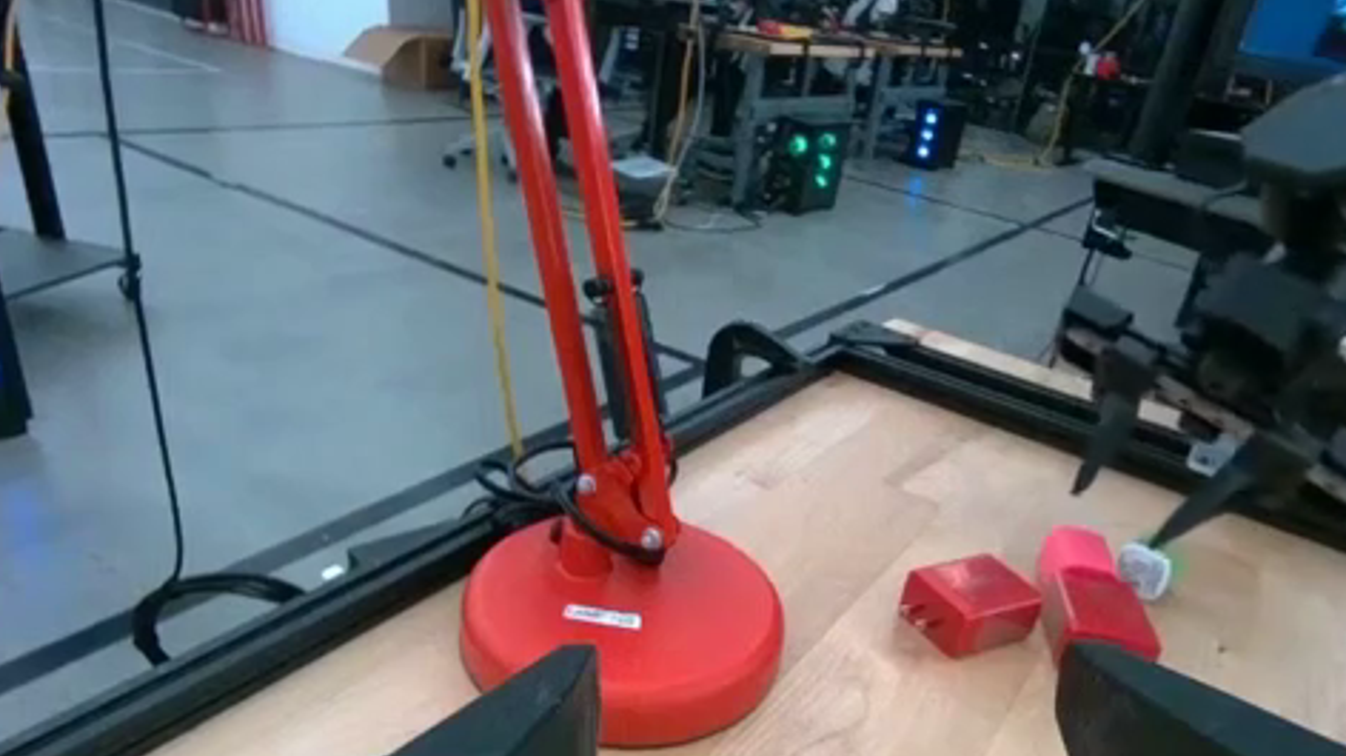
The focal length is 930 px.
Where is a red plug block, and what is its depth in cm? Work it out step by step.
Location: (971, 603)
Endpoints: (907, 620), (1035, 591)
Size in pixels = √((1035 - 907)² + (620 - 591)²) = 131 px
Actual size ≈ 6.6 cm
Distance from the camera = focal length · actual size / size in pixels = 930 · 6.6 / 131 = 46.9 cm
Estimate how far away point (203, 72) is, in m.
5.39
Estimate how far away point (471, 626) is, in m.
0.39
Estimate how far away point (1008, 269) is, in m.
4.52
